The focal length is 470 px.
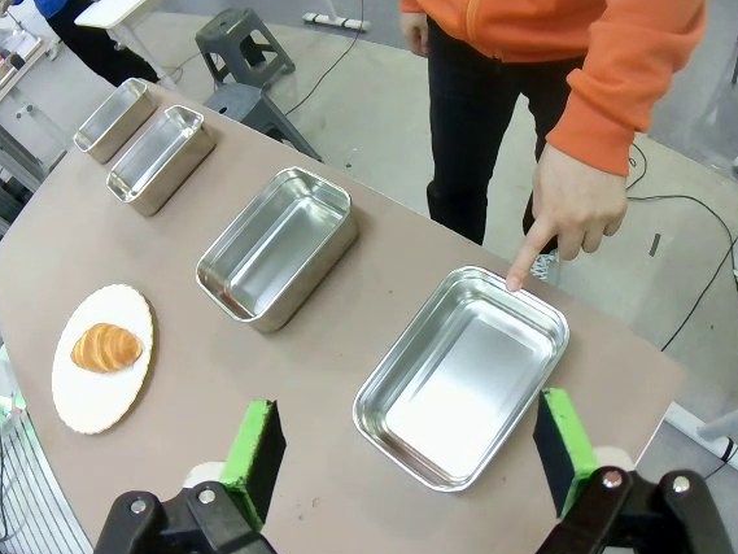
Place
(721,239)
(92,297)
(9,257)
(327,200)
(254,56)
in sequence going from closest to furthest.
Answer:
(327,200)
(92,297)
(9,257)
(721,239)
(254,56)

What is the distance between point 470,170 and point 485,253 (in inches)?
22.71

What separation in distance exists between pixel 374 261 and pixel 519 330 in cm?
17.9

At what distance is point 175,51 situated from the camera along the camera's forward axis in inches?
113.51

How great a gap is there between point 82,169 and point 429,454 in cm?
89.8

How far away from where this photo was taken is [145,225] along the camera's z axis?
68.7cm

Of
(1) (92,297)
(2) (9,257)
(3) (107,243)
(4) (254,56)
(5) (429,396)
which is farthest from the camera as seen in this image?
(4) (254,56)

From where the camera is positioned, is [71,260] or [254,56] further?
[254,56]

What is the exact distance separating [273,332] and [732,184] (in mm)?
1583

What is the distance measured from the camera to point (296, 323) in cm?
51.7

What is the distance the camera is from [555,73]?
2.330ft

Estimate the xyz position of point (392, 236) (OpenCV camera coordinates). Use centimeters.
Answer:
(2.6, -4.6, 53.0)

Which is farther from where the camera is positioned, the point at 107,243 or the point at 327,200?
the point at 107,243

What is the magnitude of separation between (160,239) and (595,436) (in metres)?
0.627

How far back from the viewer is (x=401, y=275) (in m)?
0.504

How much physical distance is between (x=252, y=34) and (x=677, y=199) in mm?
2293

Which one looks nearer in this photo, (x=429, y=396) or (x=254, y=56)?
(x=429, y=396)

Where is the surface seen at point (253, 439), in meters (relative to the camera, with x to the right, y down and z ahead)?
(-0.031, 0.044, 0.119)

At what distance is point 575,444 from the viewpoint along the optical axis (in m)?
0.104

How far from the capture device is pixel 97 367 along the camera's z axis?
546 millimetres

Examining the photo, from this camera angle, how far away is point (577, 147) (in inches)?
13.79

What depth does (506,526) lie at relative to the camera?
359 millimetres

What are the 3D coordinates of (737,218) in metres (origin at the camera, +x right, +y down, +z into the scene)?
(1.210, -0.194, 1.196)
